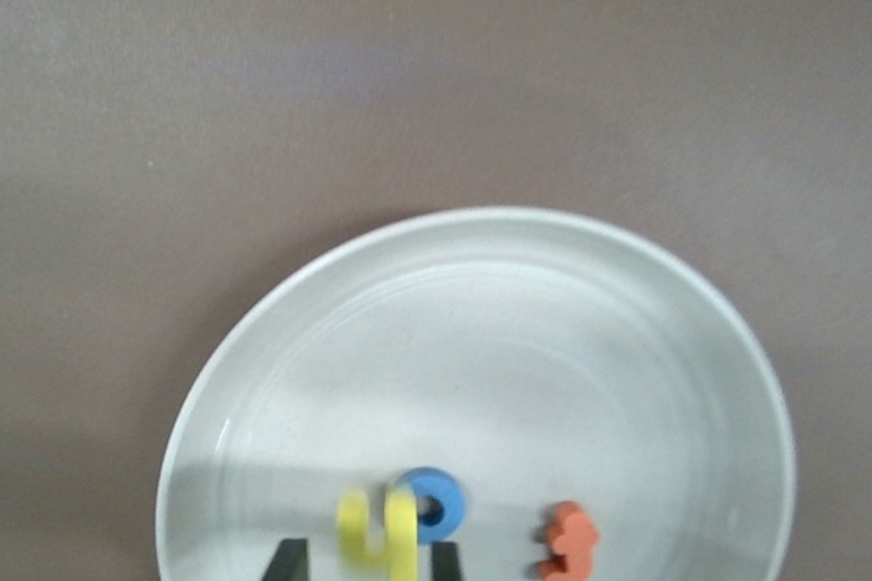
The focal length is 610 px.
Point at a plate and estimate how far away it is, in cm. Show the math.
Position in the image: (539, 355)
Edge pixels: (158, 505), (787, 423)
Size in pixels = sqrt((787 - 158)^2 + (505 - 423)^2) = 634 px
Actual size: about 19.1 cm
Distance from the camera = focal length * actual size / size in pixels = 610 * 19.1 / 634 = 18.4 cm
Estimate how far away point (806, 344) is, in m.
0.210
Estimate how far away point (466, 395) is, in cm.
19.8
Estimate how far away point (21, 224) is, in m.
0.178
